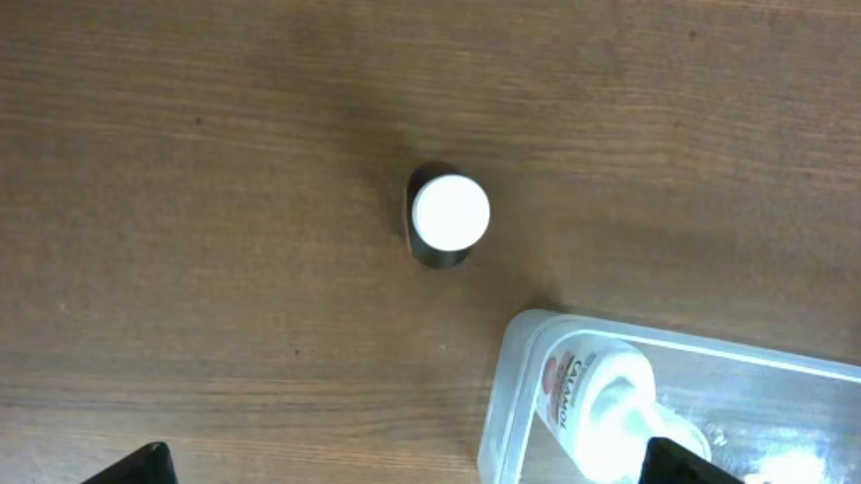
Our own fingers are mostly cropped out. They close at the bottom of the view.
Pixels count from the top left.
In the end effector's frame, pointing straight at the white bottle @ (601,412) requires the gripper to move down.
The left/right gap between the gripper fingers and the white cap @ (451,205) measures 15mm right.
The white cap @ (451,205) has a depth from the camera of 215mm.
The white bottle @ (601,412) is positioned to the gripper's right.
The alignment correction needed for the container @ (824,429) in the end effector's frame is 266mm right and 170mm down.
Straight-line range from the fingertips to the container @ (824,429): 374mm.
